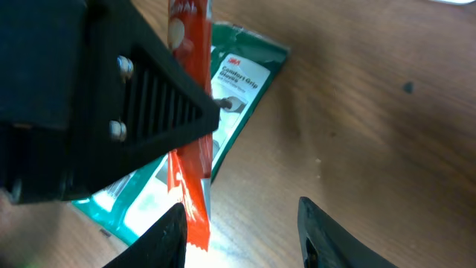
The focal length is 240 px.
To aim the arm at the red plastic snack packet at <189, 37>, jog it 2.3cm left and 6.5cm up.
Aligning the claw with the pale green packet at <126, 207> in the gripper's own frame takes 12.4cm left and 11.8cm down.
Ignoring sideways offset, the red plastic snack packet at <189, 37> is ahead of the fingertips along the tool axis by 5.5cm.
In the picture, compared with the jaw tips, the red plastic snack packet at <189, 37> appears higher.
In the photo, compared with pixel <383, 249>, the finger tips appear higher.
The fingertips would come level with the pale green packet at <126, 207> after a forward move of 13.9cm.
